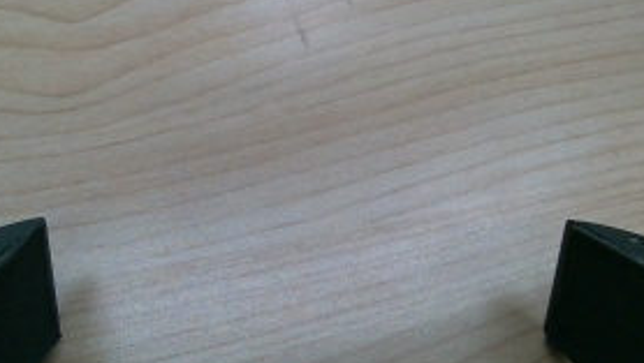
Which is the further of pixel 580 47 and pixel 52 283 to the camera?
pixel 580 47

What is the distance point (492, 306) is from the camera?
0.103 metres

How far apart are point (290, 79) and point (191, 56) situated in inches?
1.02

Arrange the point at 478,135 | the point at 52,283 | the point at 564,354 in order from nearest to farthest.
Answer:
1. the point at 52,283
2. the point at 564,354
3. the point at 478,135

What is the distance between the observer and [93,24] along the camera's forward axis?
12.6cm

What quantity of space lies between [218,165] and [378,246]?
3.9 centimetres

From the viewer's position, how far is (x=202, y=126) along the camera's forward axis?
0.376ft

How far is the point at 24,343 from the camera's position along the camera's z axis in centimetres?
6.9

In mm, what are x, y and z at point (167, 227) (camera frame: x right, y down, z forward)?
(-32, 10, 102)

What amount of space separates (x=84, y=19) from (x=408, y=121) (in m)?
0.087

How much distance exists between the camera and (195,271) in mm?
98

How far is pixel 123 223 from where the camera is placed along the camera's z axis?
101 mm

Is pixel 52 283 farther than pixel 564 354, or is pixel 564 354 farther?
pixel 564 354

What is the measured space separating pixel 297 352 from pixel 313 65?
0.070m

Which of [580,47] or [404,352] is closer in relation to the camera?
[404,352]

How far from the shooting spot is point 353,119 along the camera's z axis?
4.74 inches

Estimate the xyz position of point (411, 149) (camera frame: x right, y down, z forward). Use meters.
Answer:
(0.020, -0.007, 0.118)

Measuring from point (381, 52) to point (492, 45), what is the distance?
2.9 centimetres

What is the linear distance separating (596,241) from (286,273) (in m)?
0.053

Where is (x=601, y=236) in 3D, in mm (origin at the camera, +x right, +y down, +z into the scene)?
(40, 8, 78)

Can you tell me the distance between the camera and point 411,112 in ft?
0.405

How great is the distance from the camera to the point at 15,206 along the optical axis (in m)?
0.099

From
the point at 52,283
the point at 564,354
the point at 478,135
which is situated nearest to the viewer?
the point at 52,283
